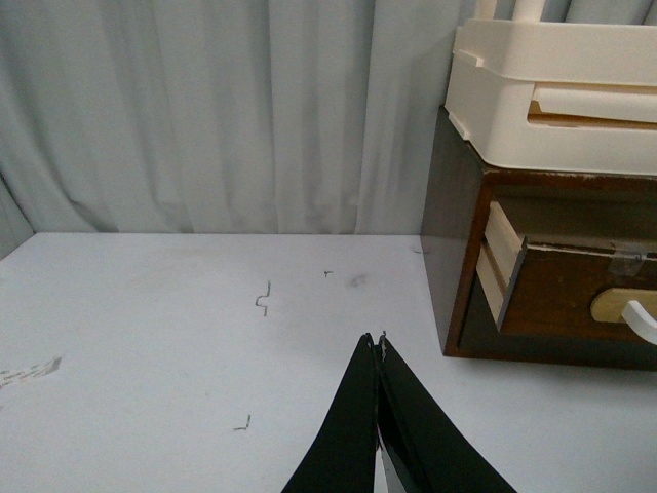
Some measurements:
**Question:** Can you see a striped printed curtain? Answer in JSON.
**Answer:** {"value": false}

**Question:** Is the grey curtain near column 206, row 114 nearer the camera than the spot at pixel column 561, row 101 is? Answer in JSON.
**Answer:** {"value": false}

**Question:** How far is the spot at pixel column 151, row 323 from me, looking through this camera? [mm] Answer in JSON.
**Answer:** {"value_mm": 498}

